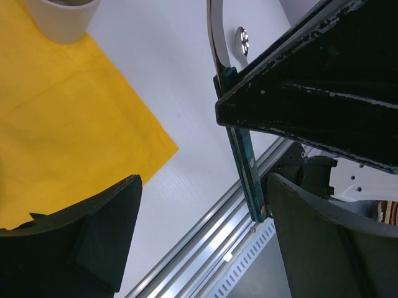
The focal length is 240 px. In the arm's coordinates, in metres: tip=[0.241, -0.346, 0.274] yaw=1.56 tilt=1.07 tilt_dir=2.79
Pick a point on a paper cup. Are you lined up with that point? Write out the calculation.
Paper cup: at (62, 17)
Where the gripper would land, going straight down: (117, 176)
Offset right in the image ≈ -0.084 m
Offset up in the image ≈ 0.166 m
Image right, in the arm's axes = (cos(yaw), sin(yaw)) = (cos(1.56), sin(1.56)) = (0.011, 1.000)
Image up, in the arm's axes = (-sin(yaw), cos(yaw)) = (-1.000, 0.011)
Move = offset right × image right + offset up × image up = -0.084 × (0.011, 1.000) + 0.166 × (-1.000, 0.011) = (-0.167, -0.082) m
New position = tip + move = (0.241, -0.346) + (-0.167, -0.082) = (0.074, -0.428) m
Length of the move = √((-0.167)² + (-0.082)²) = 0.186 m
Lined up (within 0.02 m)? 0.186 ≥ 0.02, so no
